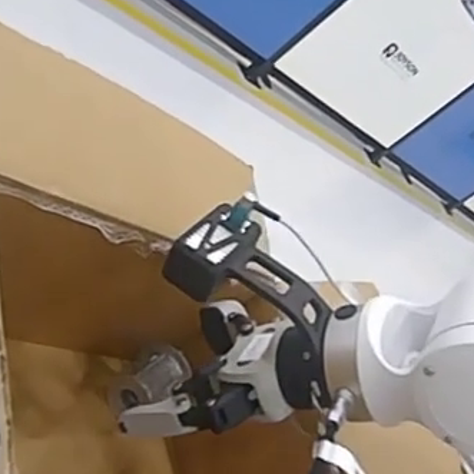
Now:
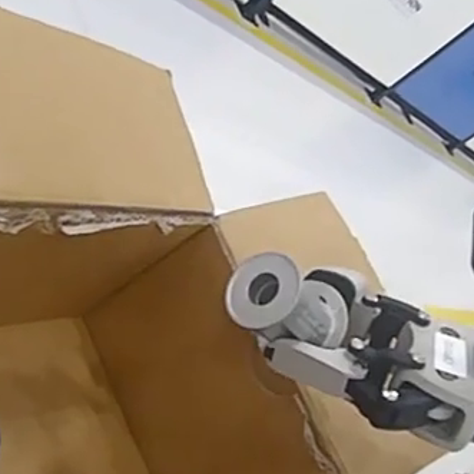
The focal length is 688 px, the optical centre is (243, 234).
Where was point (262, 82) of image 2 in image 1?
[264, 141]
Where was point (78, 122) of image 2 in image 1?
[101, 175]
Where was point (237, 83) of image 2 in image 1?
[239, 142]
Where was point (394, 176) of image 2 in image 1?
[394, 235]
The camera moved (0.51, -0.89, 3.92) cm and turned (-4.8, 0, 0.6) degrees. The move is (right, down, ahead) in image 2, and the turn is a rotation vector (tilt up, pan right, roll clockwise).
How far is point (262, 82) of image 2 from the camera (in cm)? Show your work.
Match in image 1: (264, 141)
Lens distortion: small
Corrected for the turn = (264, 141) rotated by (4.8, 0, -0.6) degrees = (263, 81)
Disparity in x = 263 - 262 = 1 px, too small to triangulate
Depth ≈ 298.6 cm
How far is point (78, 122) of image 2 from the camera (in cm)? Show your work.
Match in image 1: (101, 175)
Lens distortion: small
Corrected for the turn = (101, 175) rotated by (4.8, 0, -0.6) degrees = (99, 118)
Disparity in x = 99 - 78 = 21 px
Pixels from centre = 99 - 243 = -144 px
Depth = (focal length × move right - pixels from centre × move ahead) / disparity = (688 × 0.51 - (-144) × 3.92) / 21 = (350.88 - (-564.48)) / 21 = 915.36 / 21 = 43.6 cm
